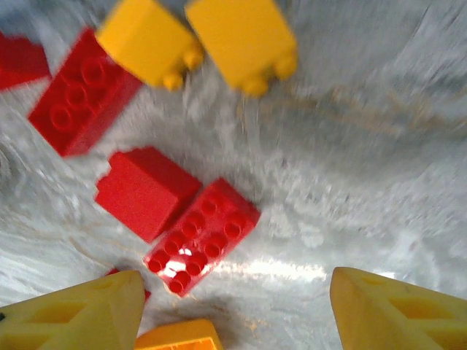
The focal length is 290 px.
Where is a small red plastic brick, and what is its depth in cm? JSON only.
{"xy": [221, 218], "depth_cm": 14.5}
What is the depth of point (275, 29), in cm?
11.0
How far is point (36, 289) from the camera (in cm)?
21.4
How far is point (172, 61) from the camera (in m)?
0.14
